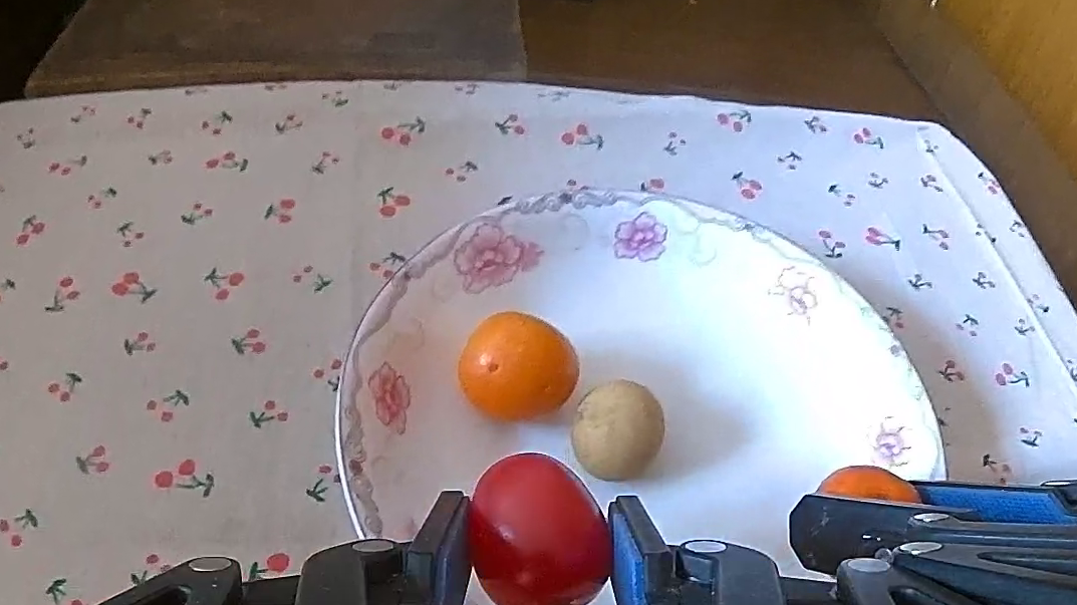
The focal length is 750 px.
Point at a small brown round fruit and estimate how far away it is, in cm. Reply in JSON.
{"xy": [618, 430], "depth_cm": 21.7}
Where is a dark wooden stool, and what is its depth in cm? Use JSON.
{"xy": [290, 14], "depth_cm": 38.2}
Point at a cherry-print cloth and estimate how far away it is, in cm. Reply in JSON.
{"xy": [79, 285], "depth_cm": 25.2}
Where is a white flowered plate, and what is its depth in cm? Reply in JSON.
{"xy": [762, 285], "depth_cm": 27.0}
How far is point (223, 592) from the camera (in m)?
0.087
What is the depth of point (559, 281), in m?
0.269
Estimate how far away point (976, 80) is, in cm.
83.9
